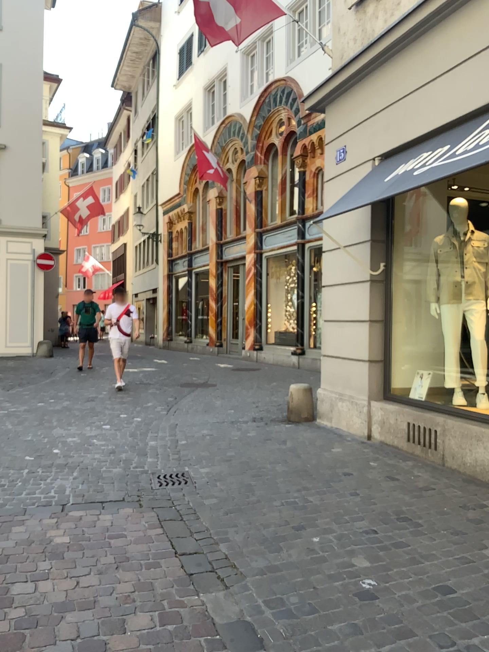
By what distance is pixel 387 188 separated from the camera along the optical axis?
428 centimetres

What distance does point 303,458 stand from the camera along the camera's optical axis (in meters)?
4.76

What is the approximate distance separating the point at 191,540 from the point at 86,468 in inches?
64.2

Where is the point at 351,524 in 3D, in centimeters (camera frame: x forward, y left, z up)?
(334, -64, -122)

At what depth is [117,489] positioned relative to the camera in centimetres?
402

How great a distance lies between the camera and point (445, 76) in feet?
14.7

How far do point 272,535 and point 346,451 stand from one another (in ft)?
6.16

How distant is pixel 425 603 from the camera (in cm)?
246

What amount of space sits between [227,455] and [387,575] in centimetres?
234

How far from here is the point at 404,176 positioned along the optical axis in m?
4.23

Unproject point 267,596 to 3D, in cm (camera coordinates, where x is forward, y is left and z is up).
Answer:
(255, -10, -126)

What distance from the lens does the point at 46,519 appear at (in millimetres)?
3357

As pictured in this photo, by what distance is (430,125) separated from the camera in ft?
15.1

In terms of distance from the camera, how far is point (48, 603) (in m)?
2.42

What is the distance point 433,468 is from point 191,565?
2.35 meters

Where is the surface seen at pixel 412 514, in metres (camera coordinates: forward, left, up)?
(3.47, -1.06, -1.20)

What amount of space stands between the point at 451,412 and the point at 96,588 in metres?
3.07
